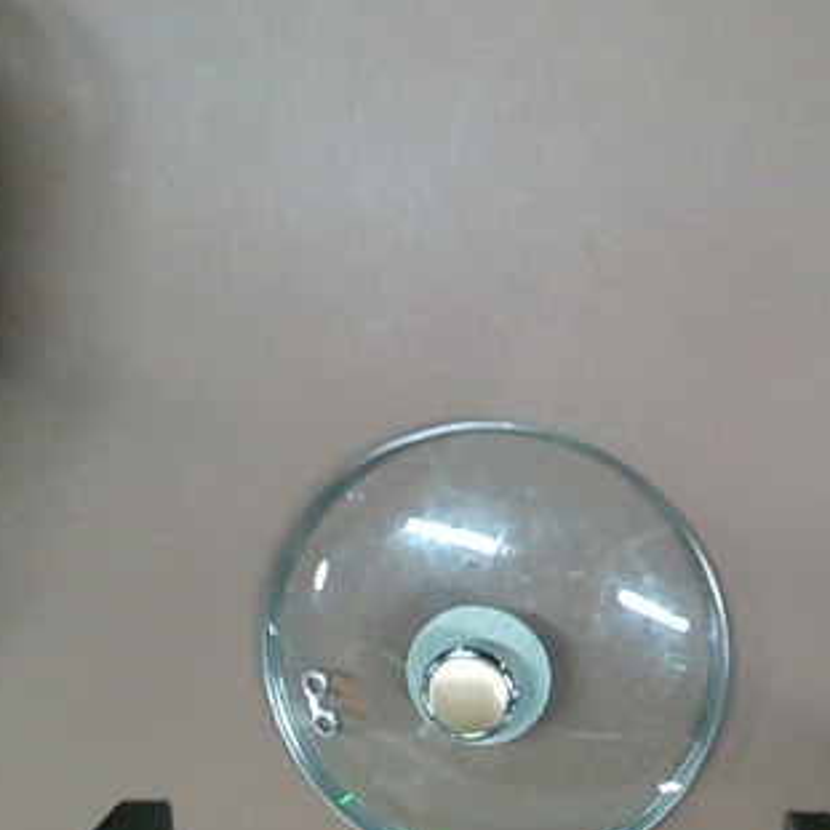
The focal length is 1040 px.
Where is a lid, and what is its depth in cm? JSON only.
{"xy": [497, 623], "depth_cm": 50.5}
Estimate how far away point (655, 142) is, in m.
0.497
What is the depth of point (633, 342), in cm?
51.0
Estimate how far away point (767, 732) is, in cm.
52.7
